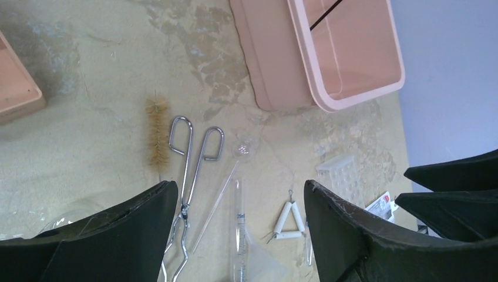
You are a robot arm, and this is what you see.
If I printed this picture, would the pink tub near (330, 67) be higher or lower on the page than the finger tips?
Higher.
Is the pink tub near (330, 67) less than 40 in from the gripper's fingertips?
Yes.
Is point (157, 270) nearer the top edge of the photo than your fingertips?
No.
